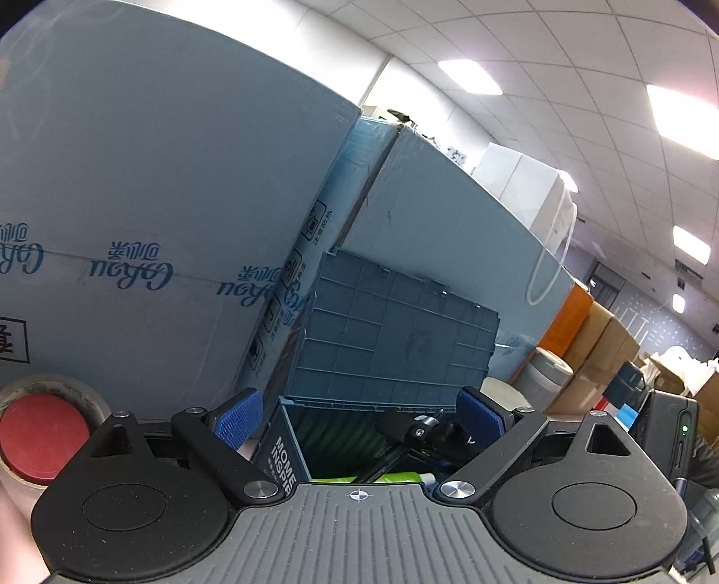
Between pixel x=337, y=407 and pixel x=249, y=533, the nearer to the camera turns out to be pixel x=249, y=533.
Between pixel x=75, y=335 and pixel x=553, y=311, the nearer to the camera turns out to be pixel x=75, y=335.
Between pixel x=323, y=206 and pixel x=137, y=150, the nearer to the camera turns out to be pixel x=137, y=150.
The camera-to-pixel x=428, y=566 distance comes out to 4.0 cm.
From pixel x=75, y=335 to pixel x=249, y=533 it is 20.2 cm.
